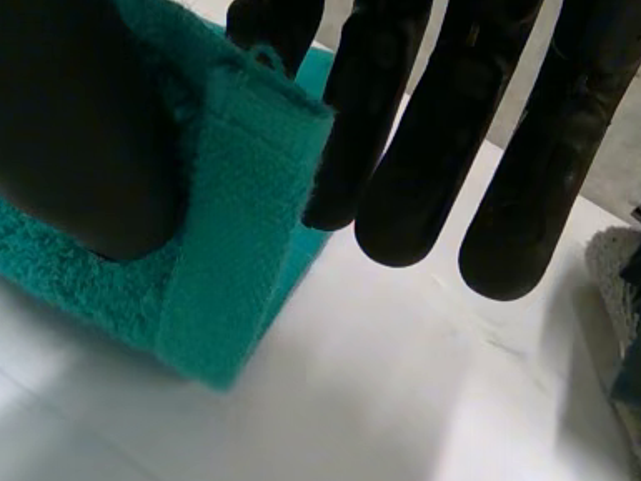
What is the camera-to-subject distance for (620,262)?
31.6cm

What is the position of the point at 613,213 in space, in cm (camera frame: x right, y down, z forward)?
(26.8, -2.4, 60.9)

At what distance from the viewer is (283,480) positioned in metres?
0.16

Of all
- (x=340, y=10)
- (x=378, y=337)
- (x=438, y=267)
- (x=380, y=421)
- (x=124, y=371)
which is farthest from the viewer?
(x=340, y=10)

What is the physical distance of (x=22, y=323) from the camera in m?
0.16

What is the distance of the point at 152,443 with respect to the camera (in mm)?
148

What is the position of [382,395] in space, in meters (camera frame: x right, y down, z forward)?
(0.019, 0.049, 0.204)

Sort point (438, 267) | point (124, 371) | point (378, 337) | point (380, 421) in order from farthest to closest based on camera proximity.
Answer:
point (438, 267) → point (378, 337) → point (380, 421) → point (124, 371)

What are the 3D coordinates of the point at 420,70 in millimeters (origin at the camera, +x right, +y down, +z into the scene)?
(93, -158, 626)

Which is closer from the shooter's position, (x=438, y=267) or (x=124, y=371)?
(x=124, y=371)

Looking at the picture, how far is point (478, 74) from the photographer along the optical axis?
12.5cm

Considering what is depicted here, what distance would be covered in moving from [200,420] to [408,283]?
0.450ft

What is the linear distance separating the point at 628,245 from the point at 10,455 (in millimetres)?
301

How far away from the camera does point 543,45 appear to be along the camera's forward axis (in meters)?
0.59

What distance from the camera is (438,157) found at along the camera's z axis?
0.12 m

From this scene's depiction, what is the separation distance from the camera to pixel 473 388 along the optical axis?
0.760 ft

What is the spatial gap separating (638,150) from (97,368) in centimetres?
55.5

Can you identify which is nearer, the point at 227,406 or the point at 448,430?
the point at 227,406

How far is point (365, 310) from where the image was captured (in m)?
0.24

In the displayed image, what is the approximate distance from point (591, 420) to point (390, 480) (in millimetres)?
113

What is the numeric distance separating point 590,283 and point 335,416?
249 millimetres

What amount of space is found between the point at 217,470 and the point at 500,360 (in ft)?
0.47
